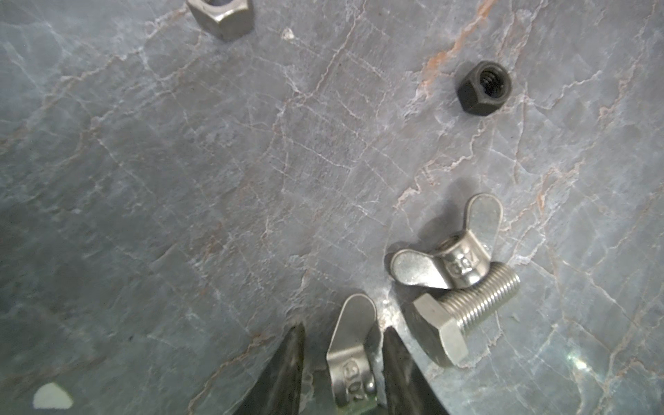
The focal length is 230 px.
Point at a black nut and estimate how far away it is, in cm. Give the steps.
Pixel: (485, 88)
Opposite edges: (468, 73), (501, 106)
Size in the image = √((501 - 468)² + (106 - 73)²) = 47 px
Actual size ≈ 2.2 cm
Depth = focal length × actual size / size in the image = 230 × 2.2 / 47 = 10.8 cm
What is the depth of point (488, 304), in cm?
9.6
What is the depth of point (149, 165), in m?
0.095
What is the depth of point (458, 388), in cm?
10.8
